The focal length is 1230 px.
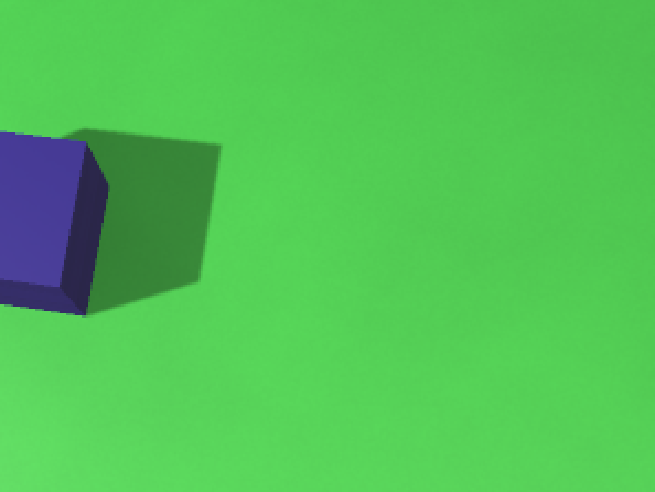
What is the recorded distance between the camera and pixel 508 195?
230 millimetres

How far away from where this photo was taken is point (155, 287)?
224 mm

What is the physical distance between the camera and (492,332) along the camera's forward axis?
0.732 feet

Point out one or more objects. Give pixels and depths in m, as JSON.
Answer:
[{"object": "cube", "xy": [14, 219], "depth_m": 0.201}]

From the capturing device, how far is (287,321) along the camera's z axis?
0.22m

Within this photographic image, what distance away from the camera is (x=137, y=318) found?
223 mm
